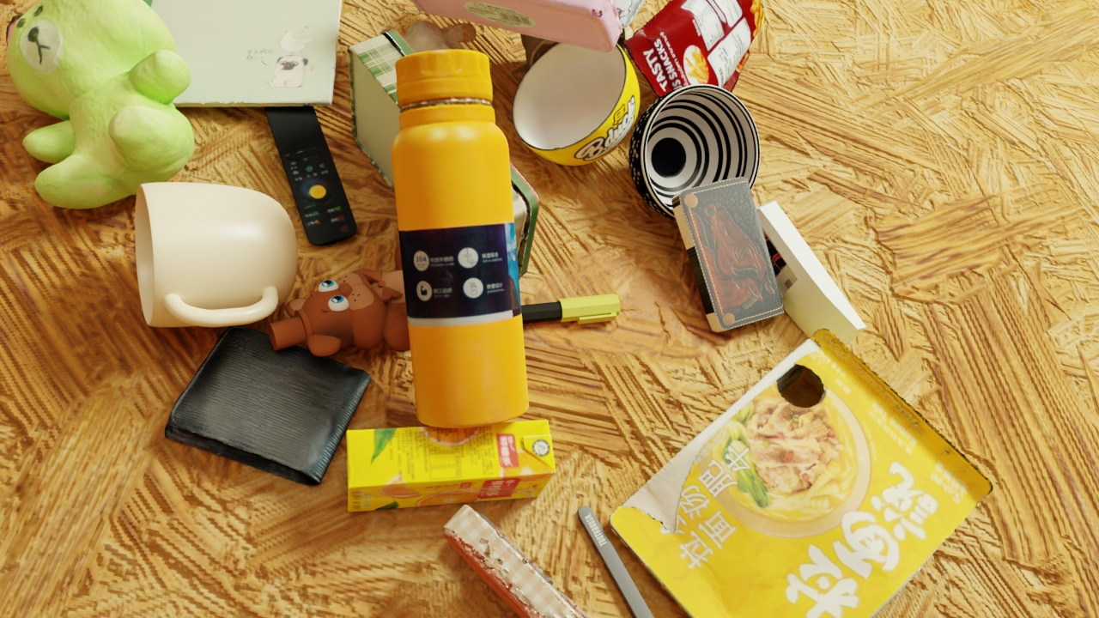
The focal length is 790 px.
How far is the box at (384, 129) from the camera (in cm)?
63.0
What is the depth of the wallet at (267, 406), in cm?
54.5
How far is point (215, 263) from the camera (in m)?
0.501
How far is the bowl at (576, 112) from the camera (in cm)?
71.6
